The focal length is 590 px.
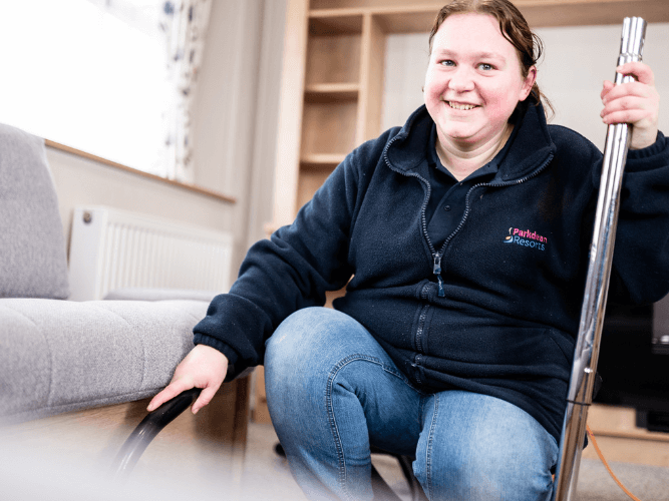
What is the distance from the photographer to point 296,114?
8.43ft

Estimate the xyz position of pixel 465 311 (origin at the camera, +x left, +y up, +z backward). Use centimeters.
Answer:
(-21, -10, -93)

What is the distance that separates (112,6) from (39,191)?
1.43 metres

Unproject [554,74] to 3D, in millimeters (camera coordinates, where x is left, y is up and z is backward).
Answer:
(-986, 790, -2638)

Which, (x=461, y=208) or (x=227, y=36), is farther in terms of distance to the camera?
(x=227, y=36)

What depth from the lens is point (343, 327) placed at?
94 centimetres

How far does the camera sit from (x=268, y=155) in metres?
3.18

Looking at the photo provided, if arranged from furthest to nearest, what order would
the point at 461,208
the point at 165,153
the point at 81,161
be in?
the point at 165,153, the point at 81,161, the point at 461,208

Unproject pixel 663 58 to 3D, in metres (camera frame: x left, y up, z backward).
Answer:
(-1.40, 0.82, -2.51)

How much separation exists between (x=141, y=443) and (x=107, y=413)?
0.08 meters

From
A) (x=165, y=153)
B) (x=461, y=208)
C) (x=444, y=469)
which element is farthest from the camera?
(x=165, y=153)

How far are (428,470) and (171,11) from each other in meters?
2.37

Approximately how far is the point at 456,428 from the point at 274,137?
255 cm

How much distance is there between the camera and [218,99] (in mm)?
2992

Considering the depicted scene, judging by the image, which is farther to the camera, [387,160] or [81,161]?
[81,161]

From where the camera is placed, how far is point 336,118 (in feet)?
9.44

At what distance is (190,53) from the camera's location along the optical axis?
269cm

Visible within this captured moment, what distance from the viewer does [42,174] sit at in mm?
1336

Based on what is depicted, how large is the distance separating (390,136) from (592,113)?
1858 millimetres

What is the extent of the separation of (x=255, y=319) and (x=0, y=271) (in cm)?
55

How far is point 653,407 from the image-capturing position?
2060 millimetres

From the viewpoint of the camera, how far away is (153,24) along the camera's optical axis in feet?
8.51

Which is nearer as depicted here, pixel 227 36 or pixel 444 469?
pixel 444 469
